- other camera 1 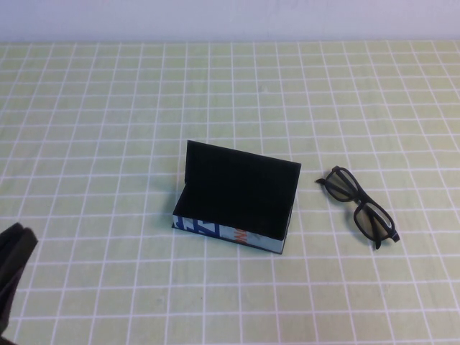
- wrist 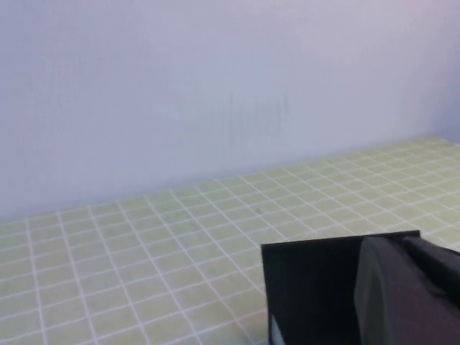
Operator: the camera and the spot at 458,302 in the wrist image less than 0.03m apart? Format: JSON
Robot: {"estimate": false}
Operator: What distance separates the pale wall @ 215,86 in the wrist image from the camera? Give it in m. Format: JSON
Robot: {"estimate_m": 0.783}
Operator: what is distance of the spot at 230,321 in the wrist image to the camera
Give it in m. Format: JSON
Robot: {"estimate_m": 0.472}
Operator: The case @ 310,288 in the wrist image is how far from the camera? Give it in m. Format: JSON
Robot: {"estimate_m": 0.440}
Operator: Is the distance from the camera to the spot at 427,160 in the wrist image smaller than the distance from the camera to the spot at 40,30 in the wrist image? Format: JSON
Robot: {"estimate": false}
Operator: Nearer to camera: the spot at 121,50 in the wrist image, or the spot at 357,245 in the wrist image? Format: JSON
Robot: {"estimate": "spot at 357,245 in the wrist image"}
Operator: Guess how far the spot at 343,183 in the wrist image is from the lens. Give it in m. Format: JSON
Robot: {"estimate_m": 0.798}
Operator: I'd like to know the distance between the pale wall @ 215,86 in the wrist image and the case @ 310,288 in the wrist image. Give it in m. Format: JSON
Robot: {"estimate_m": 0.452}
